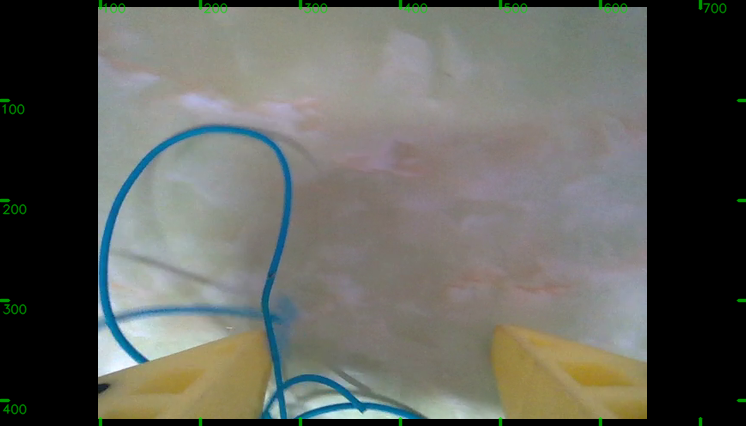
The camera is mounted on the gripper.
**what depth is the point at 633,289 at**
3.6 inches

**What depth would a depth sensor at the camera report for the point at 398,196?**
3.7 inches

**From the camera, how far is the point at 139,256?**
4.1 inches

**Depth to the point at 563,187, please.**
3.5 inches

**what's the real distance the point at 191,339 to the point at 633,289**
5.2 inches

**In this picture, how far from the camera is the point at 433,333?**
3.8 inches

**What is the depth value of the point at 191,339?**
4.1 inches

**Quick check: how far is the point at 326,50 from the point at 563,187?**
2.9 inches

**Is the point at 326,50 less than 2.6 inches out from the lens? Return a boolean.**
false

